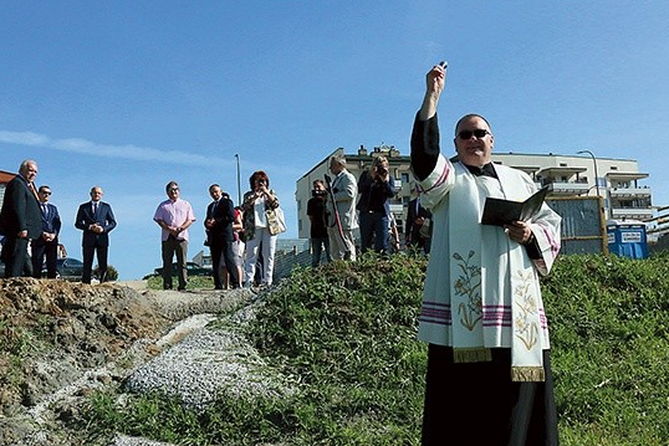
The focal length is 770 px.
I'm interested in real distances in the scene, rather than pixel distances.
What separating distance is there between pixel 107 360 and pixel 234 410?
1.94 metres

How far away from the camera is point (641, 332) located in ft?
26.3

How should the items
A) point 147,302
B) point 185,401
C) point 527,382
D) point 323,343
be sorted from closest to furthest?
point 527,382, point 185,401, point 323,343, point 147,302

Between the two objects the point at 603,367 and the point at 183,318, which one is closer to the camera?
the point at 603,367

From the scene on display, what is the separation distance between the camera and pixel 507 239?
4.20 m

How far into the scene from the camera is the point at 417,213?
11618 millimetres

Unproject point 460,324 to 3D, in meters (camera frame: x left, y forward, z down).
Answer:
(-0.66, 4.06, 0.54)

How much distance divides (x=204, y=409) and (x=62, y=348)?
6.86 feet

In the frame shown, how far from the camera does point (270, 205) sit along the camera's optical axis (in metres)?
11.4

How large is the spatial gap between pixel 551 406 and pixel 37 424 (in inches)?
156

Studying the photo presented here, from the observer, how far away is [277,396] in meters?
6.32

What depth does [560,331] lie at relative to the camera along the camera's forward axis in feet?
25.8

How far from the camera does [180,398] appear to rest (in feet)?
20.5

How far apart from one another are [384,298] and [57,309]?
11.2 ft

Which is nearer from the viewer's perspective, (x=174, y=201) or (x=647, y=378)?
(x=647, y=378)

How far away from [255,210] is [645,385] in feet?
20.5

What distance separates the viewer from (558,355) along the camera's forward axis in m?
7.29

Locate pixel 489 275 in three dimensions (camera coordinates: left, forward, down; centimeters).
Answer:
(-82, 411, 28)

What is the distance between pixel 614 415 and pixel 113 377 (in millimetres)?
4273

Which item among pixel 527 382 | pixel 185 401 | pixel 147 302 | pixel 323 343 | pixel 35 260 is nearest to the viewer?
pixel 527 382

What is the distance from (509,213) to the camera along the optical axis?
409 cm

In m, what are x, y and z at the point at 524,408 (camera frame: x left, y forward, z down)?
(-1.00, 4.08, 0.98)

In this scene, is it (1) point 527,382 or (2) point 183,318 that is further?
(2) point 183,318
